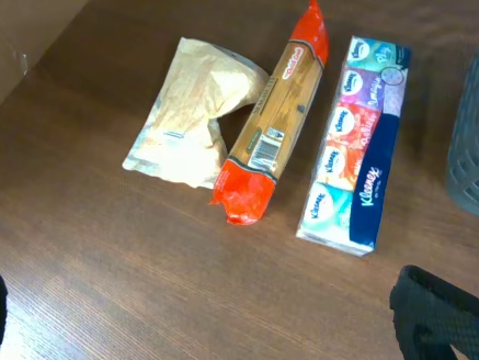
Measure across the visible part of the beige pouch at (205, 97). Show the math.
Actual span ≈ 19.6 cm
Edge pixels: (167, 180), (228, 51)
Span in pixels = sqrt((228 - 167)^2 + (180 - 51)^2) = 143 px
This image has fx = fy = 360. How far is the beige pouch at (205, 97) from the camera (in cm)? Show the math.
Depth = focal length * actual span / span in pixels = 360 * 19.6 / 143 = 49.3 cm
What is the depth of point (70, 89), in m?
0.557
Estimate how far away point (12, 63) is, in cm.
55.3
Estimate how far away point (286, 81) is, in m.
0.437
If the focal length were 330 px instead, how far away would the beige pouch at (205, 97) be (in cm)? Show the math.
Depth = focal length * actual span / span in pixels = 330 * 19.6 / 143 = 45.2 cm
